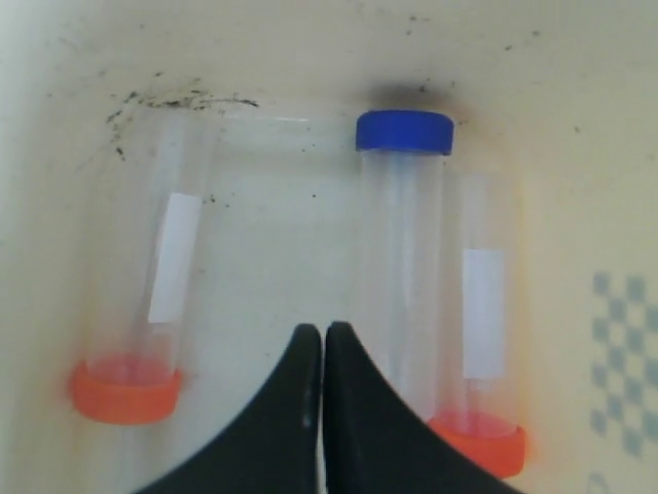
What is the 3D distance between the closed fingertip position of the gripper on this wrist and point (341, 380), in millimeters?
31

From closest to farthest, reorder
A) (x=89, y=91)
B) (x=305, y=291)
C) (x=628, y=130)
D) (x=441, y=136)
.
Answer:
(x=628, y=130), (x=89, y=91), (x=441, y=136), (x=305, y=291)

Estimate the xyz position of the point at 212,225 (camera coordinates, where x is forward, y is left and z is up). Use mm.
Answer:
(188, 42, 0)

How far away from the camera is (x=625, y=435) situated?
130 millimetres

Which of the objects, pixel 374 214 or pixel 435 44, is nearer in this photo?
pixel 435 44

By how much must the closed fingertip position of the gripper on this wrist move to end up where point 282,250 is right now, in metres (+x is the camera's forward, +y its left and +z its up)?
(0.069, 0.016, 0.023)

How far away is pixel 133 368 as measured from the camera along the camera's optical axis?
17.3cm

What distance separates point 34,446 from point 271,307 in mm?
86

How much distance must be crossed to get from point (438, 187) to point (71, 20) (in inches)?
5.04

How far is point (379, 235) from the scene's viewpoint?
190 millimetres

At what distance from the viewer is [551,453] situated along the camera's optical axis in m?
0.16

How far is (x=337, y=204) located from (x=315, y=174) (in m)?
0.01

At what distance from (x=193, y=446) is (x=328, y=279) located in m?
0.08

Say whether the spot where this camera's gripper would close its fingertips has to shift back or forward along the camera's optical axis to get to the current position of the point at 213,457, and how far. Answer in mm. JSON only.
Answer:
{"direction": "back", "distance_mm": 54}

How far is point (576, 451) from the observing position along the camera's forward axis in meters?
0.15

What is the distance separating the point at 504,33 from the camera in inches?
4.73

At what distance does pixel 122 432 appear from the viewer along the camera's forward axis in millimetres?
186

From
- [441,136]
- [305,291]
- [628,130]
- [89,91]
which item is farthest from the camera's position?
[305,291]

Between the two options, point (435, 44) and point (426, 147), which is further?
point (426, 147)

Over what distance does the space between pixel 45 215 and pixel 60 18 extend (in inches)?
2.57

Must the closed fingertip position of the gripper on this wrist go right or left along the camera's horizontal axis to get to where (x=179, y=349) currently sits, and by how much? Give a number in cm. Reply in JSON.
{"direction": "left", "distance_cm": 5.4}

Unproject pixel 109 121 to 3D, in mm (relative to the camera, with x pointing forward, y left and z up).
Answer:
(169, 72, 34)

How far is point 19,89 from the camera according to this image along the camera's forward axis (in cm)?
12.3

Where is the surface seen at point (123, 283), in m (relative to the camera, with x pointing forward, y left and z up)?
(0.183, 0.073, -0.021)

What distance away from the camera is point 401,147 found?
16.7 centimetres

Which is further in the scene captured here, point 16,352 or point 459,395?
point 459,395

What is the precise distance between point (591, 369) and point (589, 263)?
30 millimetres
